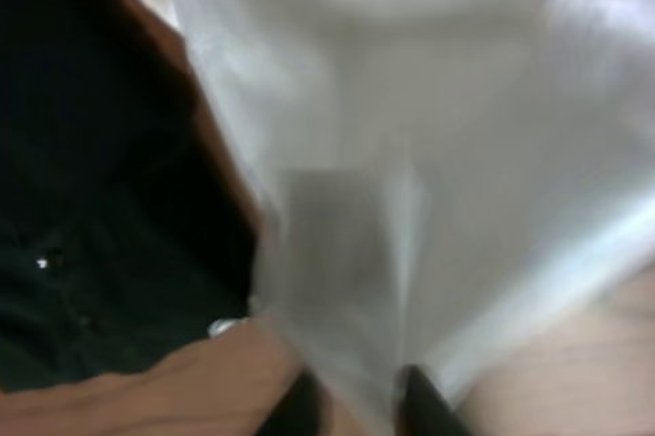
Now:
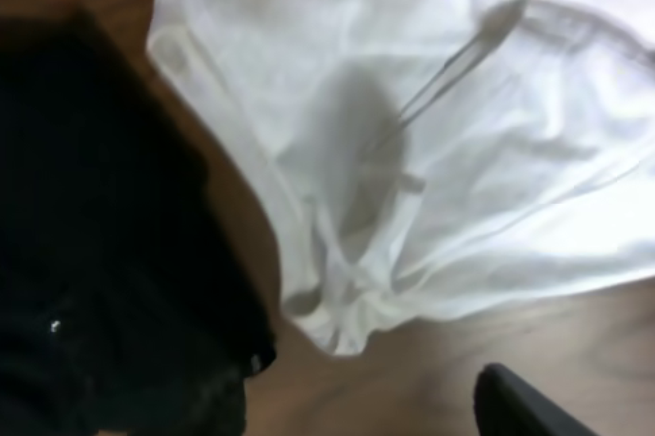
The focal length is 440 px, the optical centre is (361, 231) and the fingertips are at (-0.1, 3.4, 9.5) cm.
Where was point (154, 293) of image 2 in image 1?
[142, 226]
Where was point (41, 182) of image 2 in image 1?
[15, 111]
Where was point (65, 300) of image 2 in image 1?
[51, 235]
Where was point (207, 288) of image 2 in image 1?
[194, 220]
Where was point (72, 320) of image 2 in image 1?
[61, 257]
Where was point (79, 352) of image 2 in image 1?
[71, 292]
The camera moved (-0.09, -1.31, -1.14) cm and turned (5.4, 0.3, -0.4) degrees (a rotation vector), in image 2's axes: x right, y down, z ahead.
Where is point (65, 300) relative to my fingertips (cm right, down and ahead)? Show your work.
In image 1: (51, 235)
Lens distortion: small
With the camera's turn undone = (51, 235) rotated by (-5.4, -0.3, 0.4) degrees = (46, 275)
Shift in y = 275 - 300 = -25 px
Pixels from centre = 275 - 231 = 44 px
Depth = (focal length * move down - pixels from centre * move ahead) / shift = (440 * (-1.31) - 44 * (-1.14)) / (-25) = (-576.4 - (-50.16)) / (-25) = -526.24 / (-25) = 21.0 cm
Right of the camera: about -14.3 cm
Down from the camera: about 3.3 cm
From the fingertips = (right, down, depth) - fingertips = (-14.3, 3.3, 21.0) - (-0.1, 3.4, 9.5) = (-14.2, -0.1, 11.5) cm
If I closed now, would that point be between the fingertips? no
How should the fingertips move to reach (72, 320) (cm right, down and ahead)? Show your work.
In image 1: (61, 257)
Lens distortion: small
With the camera's turn undone = (61, 257) rotated by (-5.4, -0.3, 0.4) degrees = (54, 297)
Shift in y = 297 - 320 = -23 px
Pixels from centre = 297 - 231 = 66 px
Depth = (focal length * move down - pixels from centre * move ahead) / shift = (440 * (-1.31) - 66 * (-1.14)) / (-23) = (-576.4 - (-75.24)) / (-23) = -501.16 / (-23) = 21.8 cm
Right of the camera: about -14.5 cm
Down from the camera: about 4.5 cm
From the fingertips = (right, down, depth) - fingertips = (-14.5, 4.5, 21.8) - (-0.1, 3.4, 9.5) = (-14.4, 1.1, 12.3) cm
If I closed now, would that point be between the fingertips? no
